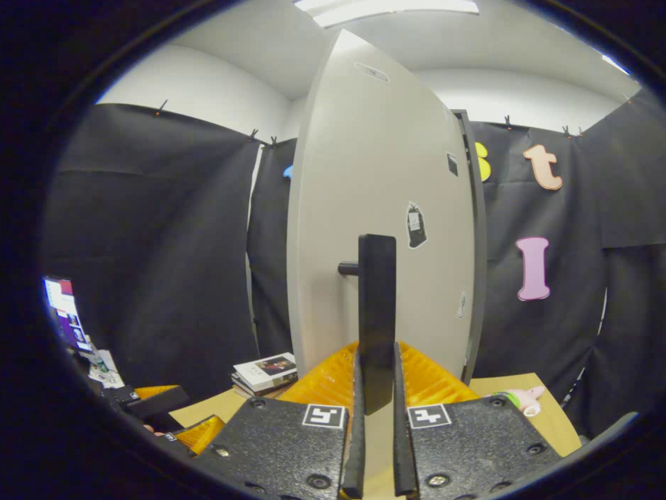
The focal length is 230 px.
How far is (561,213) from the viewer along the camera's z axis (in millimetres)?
599

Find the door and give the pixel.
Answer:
(382,194)

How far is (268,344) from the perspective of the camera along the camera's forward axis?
1176mm

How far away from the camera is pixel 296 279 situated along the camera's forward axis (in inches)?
5.17

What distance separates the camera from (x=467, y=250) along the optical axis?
33.2 cm

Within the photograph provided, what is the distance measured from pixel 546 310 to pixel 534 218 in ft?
1.55

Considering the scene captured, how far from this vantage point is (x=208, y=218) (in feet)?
3.47

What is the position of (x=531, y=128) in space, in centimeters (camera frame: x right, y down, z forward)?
(98.8, -76.5, 67.2)

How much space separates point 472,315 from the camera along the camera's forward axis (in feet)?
1.15

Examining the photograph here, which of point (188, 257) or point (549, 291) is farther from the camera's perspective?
point (188, 257)

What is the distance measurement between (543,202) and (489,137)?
462 millimetres

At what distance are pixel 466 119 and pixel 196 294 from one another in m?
1.28

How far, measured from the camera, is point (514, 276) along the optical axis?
0.72 m

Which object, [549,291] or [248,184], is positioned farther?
[248,184]

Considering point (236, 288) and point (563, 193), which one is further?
point (236, 288)

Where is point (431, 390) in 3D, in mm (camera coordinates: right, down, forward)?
(39, 69, 74)

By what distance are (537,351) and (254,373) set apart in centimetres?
121.7

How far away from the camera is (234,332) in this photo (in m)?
1.06

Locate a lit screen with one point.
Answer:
[63,307]
